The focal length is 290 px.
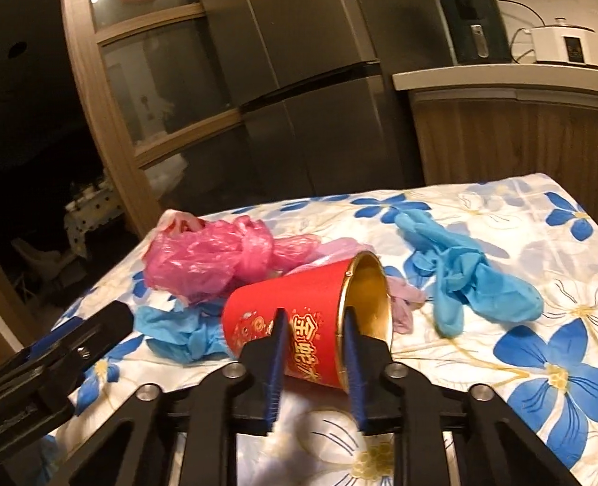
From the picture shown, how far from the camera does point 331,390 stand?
0.145 meters

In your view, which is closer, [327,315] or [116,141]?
[327,315]

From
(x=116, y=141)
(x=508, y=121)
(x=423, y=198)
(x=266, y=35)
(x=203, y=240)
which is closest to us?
(x=203, y=240)

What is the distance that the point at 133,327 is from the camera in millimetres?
123

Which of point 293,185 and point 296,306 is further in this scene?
point 293,185

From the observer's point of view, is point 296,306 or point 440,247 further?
point 440,247

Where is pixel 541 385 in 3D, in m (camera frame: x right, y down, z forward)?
(0.128, 0.076, 0.096)

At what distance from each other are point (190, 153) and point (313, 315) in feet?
4.002

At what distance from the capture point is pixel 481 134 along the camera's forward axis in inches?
23.35

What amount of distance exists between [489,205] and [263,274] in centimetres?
27.2

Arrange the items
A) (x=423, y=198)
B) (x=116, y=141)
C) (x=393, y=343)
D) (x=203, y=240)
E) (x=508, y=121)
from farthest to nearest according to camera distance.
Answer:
(x=116, y=141), (x=508, y=121), (x=423, y=198), (x=203, y=240), (x=393, y=343)

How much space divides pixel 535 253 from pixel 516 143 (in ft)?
1.757

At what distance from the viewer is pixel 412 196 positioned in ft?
1.159

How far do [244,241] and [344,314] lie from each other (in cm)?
11.4

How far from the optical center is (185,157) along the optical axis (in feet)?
3.750

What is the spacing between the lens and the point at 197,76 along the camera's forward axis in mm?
1099

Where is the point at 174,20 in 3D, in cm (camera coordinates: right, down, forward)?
(-56.7, -98.0, 88.7)

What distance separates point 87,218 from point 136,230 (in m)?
1.237

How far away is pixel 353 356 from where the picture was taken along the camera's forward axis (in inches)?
3.51

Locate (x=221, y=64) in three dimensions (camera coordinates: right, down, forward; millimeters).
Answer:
(-345, -769, 1033)

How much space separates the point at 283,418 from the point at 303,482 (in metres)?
0.042

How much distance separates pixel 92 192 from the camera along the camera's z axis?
1862 mm

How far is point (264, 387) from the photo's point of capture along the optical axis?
7.7cm
